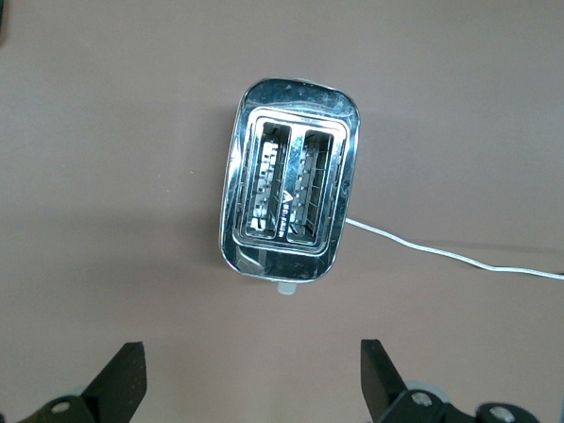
Compared with the point at x=22, y=77, is the point at x=234, y=147 closer to the camera?
yes
Distance of the point at x=138, y=411 from the lens? Give it in inches. No need to be exact. Leave out the unit.
26
How far into the scene is the point at x=181, y=149, counting from the camera? Give it in inches. No need to be exact. Leave out the unit.
24
Does the point at x=407, y=401 or the point at x=405, y=126 sit farther from the camera?
point at x=405, y=126
distance the point at x=181, y=149 and the point at x=294, y=342
Give it in inches. No need to be exact. Leave out the unit.
15
Estimate the camera's range to the point at x=294, y=342. Give it in inches. No need to be exact. Leave out the unit.
26
So how far is the point at x=407, y=401 from the point at x=22, y=77? Give it in inches. No need to be exact. Leave out the unit.
28
